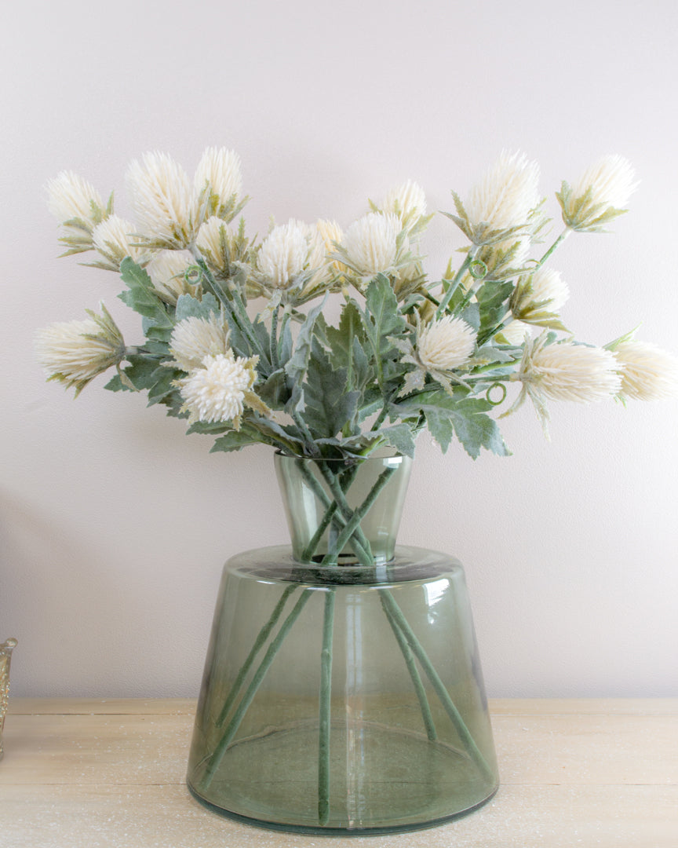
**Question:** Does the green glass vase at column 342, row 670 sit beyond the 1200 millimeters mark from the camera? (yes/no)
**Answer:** no

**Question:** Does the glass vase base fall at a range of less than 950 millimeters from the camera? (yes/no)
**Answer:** yes

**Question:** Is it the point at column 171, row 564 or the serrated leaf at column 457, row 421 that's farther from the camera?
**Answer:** point at column 171, row 564

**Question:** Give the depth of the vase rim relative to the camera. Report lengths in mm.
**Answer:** 758

